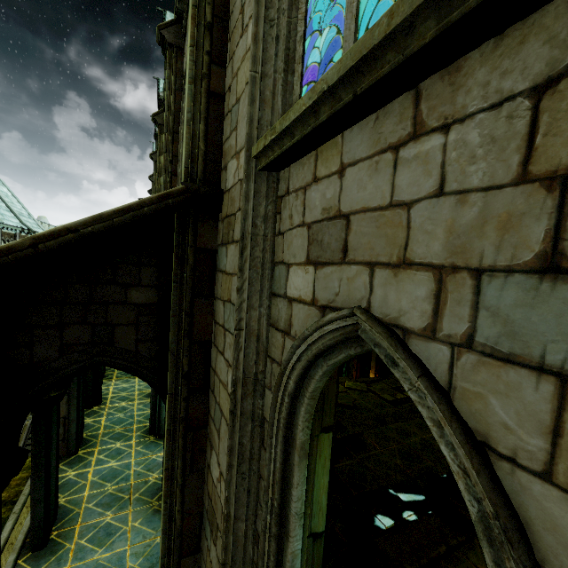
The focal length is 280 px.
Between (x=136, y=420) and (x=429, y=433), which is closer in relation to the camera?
(x=136, y=420)

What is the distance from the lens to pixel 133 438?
9484mm

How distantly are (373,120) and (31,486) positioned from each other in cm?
845

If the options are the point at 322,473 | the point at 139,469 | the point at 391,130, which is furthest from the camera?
the point at 139,469

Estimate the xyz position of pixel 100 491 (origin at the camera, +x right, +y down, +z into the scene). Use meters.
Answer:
(-4.70, 5.31, 7.28)

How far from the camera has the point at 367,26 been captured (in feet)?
14.0

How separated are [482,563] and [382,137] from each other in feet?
26.5

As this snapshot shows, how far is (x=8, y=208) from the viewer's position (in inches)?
1142

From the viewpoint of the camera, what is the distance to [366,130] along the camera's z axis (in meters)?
1.88

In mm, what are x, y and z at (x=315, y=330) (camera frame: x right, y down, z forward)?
(255, 377, 2301)

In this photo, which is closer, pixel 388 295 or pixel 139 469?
pixel 388 295

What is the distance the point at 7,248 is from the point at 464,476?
4.20 metres

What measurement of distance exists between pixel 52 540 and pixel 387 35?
9635 mm

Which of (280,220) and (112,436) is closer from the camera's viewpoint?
(280,220)

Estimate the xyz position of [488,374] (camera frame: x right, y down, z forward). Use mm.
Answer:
(849, 374, 1179)

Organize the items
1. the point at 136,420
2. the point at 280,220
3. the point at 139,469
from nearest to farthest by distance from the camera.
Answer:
the point at 280,220, the point at 139,469, the point at 136,420

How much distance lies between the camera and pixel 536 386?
1.04 metres

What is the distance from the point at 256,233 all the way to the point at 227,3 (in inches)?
137

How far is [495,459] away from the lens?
1.14m

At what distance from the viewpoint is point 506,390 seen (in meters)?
1.12

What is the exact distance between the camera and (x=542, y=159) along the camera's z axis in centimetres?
104

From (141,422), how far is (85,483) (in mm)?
2978

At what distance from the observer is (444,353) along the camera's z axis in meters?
1.35
